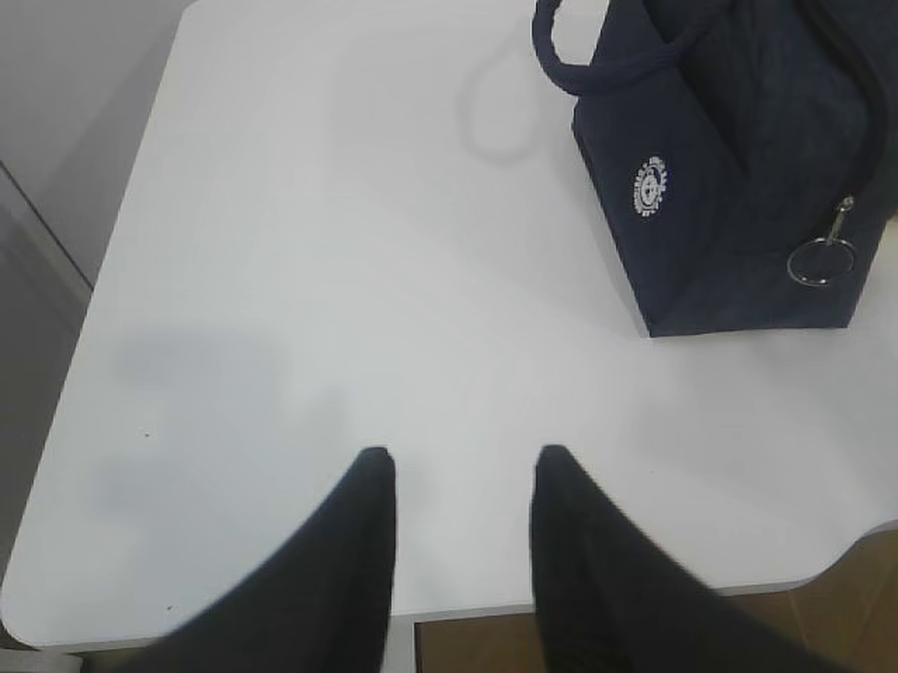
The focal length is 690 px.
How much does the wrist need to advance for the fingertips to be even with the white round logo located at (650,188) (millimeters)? 295 millimeters
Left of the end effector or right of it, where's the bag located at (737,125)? Right
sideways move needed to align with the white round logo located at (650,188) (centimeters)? Right by 11.1 centimeters
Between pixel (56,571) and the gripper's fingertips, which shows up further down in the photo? Pixel (56,571)
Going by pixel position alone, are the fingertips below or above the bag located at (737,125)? Below
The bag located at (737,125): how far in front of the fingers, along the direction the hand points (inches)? 9.0 inches
